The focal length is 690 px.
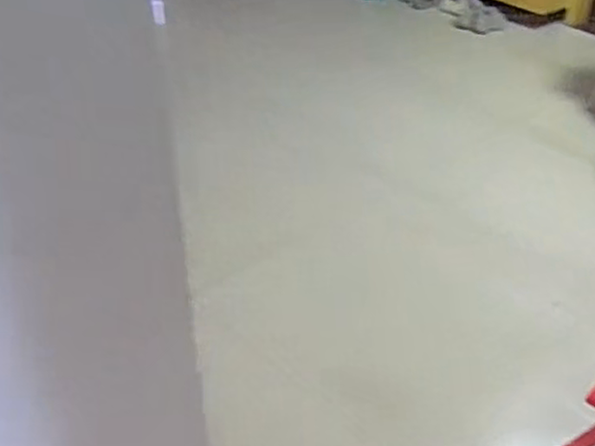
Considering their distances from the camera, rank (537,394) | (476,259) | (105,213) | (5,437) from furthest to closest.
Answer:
(476,259)
(537,394)
(5,437)
(105,213)

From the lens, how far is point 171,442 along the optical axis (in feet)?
4.909

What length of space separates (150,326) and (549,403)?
1.550 m

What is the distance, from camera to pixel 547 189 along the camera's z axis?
271.3 centimetres

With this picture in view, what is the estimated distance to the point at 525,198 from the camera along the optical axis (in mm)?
2713

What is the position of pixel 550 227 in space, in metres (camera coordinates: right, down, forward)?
(0.975, 0.018, 2.572)

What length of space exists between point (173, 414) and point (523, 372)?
1.403 m

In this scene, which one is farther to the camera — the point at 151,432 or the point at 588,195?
the point at 588,195

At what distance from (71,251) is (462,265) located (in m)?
1.700

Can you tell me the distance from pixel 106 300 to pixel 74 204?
0.709ft

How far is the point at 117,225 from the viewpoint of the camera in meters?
1.261

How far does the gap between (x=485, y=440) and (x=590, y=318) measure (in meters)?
0.567

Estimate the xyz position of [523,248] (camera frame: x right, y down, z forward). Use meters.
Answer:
(0.860, 0.098, 2.554)

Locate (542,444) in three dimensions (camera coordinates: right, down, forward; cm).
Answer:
(83.3, 75.9, 228.2)

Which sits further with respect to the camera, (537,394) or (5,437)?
(537,394)

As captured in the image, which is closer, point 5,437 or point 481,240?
point 5,437

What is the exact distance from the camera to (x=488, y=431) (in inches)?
94.24

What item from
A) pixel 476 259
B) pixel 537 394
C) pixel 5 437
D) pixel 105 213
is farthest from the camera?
pixel 476 259

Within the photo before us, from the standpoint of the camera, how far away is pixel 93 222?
4.118ft

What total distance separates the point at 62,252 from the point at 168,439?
0.482 meters

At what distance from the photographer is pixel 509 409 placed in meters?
2.387

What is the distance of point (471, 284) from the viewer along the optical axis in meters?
2.579

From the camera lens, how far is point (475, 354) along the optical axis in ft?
8.218
